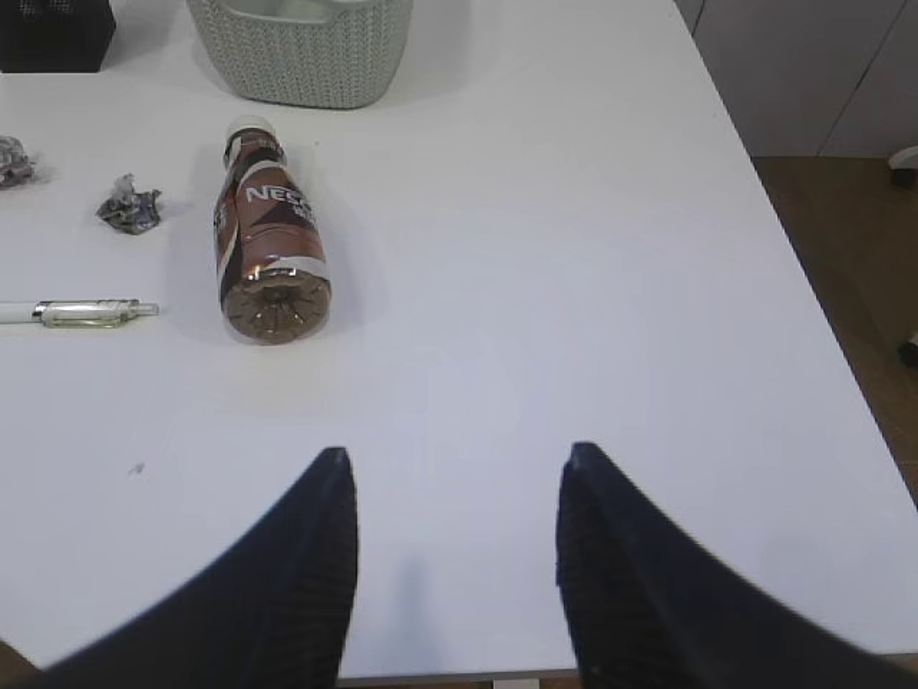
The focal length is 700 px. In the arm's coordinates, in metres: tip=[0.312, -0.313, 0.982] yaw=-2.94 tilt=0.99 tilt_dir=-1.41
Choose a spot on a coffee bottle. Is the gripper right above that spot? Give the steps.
Coffee bottle: at (273, 272)
Going straight down, the gripper lands at: (416, 645)
Offset right in the image ≈ -0.076 m
Offset up in the image ≈ 0.170 m
Image right, in the arm's axes = (cos(yaw), sin(yaw)) = (cos(-2.94), sin(-2.94)) = (-0.980, -0.200)
Image up, in the arm's axes = (-sin(yaw), cos(yaw)) = (0.200, -0.980)
Move = offset right · image right + offset up · image up = -0.076 · (-0.980, -0.200) + 0.170 · (0.200, -0.980) = (0.108, -0.151) m
Target = tip + move = (0.312, -0.313) + (0.108, -0.151) = (0.420, -0.464) m
Length of the move = √(0.108² + (-0.151)²) = 0.186 m
Lined up (within 0.02 m)? 0.186 ≥ 0.02, so no
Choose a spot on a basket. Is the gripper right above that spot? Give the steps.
Basket: at (313, 53)
Going straight down, the gripper lands at: (416, 645)
Offset right in the image ≈ -0.075 m
Offset up in the image ≈ 0.372 m
Image right, in the arm's axes = (cos(yaw), sin(yaw)) = (cos(-2.94), sin(-2.94)) = (-0.980, -0.200)
Image up, in the arm's axes = (-sin(yaw), cos(yaw)) = (0.200, -0.980)
Move = offset right · image right + offset up · image up = -0.075 · (-0.980, -0.200) + 0.372 · (0.200, -0.980) = (0.148, -0.350) m
Target = tip + move = (0.312, -0.313) + (0.148, -0.350) = (0.460, -0.663) m
Length of the move = √(0.148² + (-0.350)²) = 0.380 m
Lined up (within 0.02 m)? 0.380 ≥ 0.02, so no
